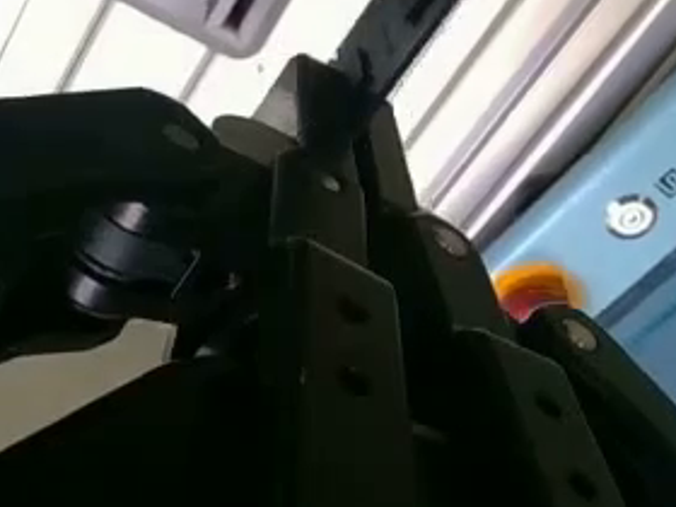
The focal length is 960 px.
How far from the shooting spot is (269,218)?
0.112 m

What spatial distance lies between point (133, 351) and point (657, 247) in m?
0.273

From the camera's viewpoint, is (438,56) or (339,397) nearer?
(339,397)

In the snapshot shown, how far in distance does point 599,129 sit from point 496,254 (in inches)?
2.39

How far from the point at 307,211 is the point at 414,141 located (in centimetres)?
24.8

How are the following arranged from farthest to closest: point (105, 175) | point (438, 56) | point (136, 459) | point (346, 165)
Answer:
point (438, 56) → point (346, 165) → point (105, 175) → point (136, 459)

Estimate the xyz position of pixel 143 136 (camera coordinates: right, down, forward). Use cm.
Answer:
(-2.2, -1.3, 10.6)

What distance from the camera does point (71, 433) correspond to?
76 millimetres

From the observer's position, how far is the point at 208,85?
335mm

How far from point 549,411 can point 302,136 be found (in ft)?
0.184

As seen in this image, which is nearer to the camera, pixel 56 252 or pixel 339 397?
pixel 339 397

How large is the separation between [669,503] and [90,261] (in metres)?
0.065

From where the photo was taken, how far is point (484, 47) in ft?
1.086

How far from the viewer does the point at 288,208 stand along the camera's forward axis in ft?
0.349

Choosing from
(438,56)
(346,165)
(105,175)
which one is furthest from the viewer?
(438,56)

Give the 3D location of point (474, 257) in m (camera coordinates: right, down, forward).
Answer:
(0.017, 0.000, 0.121)

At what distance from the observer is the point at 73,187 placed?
0.094m

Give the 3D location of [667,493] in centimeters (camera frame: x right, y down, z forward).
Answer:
(3.3, 2.4, 10.1)

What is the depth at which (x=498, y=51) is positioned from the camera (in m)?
0.332

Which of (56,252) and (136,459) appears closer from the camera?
(136,459)

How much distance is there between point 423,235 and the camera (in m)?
0.118

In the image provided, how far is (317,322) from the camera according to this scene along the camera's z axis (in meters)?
0.087

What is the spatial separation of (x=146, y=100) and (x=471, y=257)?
45 millimetres
